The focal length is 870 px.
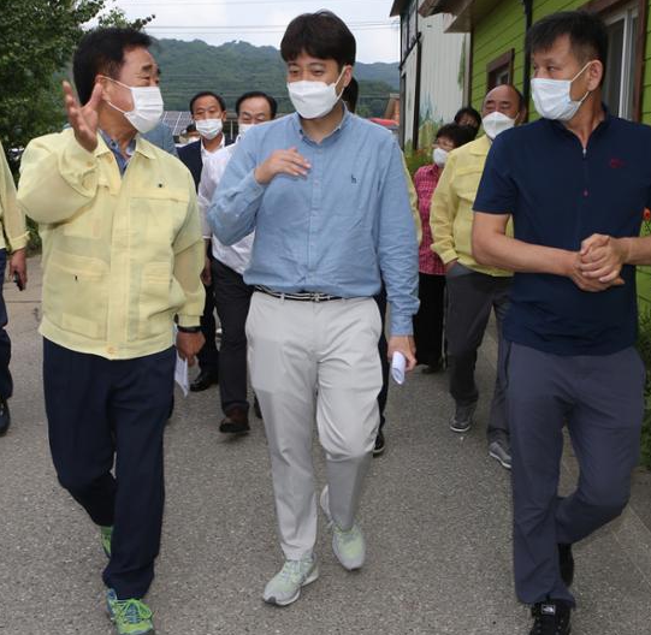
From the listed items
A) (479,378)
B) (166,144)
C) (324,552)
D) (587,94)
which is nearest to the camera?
(587,94)

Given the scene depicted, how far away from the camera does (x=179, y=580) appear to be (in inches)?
142

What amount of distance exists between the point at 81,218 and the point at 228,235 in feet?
1.79

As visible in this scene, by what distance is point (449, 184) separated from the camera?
5205 millimetres

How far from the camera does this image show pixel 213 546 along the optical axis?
12.9 feet

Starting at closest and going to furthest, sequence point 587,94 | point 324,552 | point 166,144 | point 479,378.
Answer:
1. point 587,94
2. point 324,552
3. point 166,144
4. point 479,378

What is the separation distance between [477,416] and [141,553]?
10.7 feet

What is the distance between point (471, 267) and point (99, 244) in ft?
8.76

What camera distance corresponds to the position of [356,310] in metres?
3.36

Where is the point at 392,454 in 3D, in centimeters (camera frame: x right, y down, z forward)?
(40, 82, 520)

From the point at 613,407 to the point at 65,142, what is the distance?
2.00 m

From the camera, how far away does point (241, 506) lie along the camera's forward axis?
4.38 metres

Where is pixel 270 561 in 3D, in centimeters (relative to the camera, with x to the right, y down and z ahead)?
(-24, 106, 377)

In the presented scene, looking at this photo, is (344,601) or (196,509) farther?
(196,509)

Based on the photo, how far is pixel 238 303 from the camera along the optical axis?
5521 mm

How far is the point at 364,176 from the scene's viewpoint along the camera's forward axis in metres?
3.28

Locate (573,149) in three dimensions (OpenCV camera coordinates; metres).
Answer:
(0.83, -0.56, 2.92)

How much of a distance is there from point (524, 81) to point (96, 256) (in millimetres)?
8297

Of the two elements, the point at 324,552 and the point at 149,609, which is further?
the point at 324,552

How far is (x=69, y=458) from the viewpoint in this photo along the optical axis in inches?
124

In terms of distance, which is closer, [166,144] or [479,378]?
[166,144]

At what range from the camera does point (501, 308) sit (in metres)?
5.08

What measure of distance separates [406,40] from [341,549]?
29.8 meters
